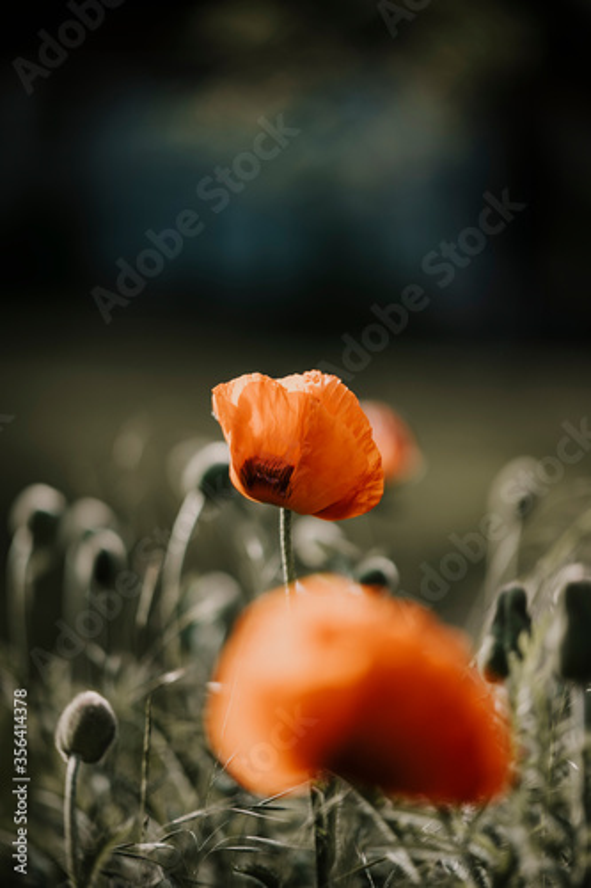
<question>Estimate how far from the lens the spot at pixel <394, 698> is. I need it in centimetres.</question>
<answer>around 32.6 cm</answer>
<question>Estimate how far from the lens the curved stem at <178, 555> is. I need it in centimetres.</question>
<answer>around 50.6 cm</answer>
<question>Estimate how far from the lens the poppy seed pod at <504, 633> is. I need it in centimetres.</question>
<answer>around 40.4 cm</answer>
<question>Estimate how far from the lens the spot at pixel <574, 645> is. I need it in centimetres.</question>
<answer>around 35.2 cm</answer>
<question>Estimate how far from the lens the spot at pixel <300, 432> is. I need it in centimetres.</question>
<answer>around 39.5 cm</answer>
